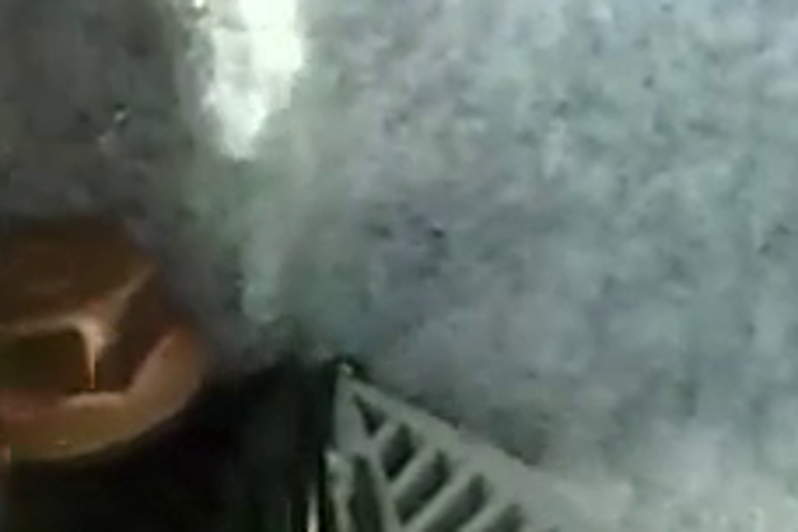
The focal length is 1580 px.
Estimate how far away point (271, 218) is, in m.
0.108
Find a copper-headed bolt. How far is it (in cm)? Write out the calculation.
Pixel: (61, 344)
Endpoints: (43, 226), (76, 458)
Span in pixels = sqrt((76 - 43)^2 + (458 - 226)^2) = 234 px
Physical span: about 1.6 cm
Depth = focal length * physical span / span in pixels = 1580 * 1.6 / 234 = 10.8 cm
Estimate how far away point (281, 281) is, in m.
0.110
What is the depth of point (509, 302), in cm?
11.1
